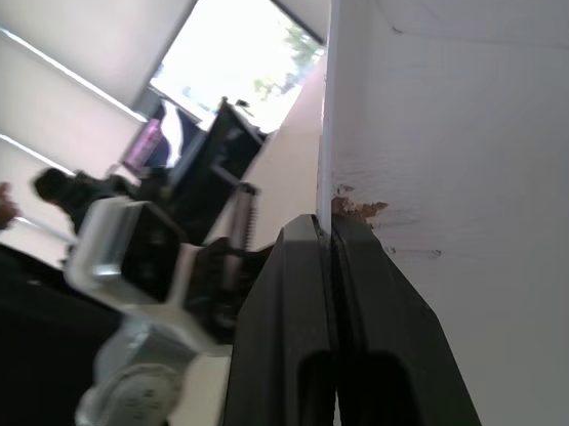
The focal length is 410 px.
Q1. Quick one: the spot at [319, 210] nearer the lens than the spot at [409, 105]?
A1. yes

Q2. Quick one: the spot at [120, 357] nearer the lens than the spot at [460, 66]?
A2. no

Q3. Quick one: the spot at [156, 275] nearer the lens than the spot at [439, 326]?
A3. no

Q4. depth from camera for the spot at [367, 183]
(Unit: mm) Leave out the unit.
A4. 114

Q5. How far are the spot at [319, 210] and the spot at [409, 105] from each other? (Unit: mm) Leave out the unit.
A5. 52

